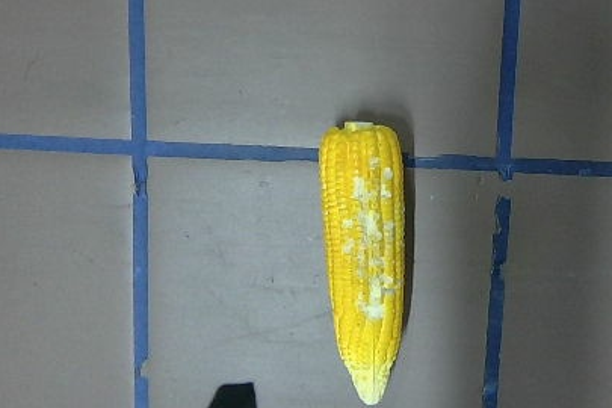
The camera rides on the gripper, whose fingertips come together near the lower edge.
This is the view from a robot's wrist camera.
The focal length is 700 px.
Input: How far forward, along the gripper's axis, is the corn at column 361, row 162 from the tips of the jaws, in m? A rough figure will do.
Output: 0.25 meters from the fingertips.
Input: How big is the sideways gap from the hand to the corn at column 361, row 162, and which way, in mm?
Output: It comes to 43 millimeters to the left.
